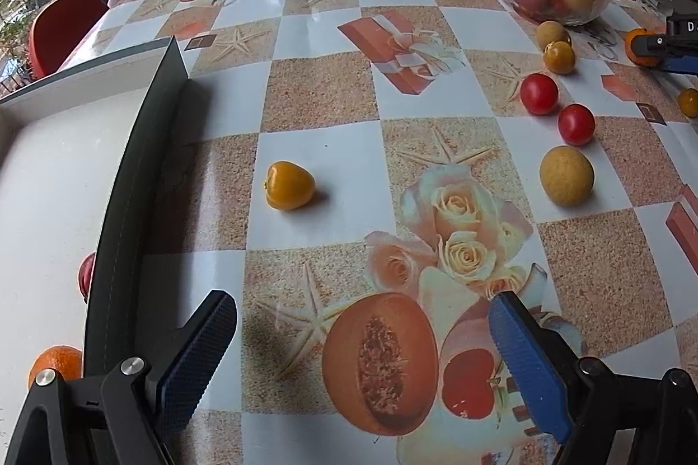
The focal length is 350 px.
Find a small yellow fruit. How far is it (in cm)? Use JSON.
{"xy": [288, 183], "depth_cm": 13.8}
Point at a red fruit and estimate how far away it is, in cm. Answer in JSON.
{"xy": [574, 120], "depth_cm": 15.2}
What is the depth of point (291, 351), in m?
0.116
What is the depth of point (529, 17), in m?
0.242
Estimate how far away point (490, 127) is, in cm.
17.2
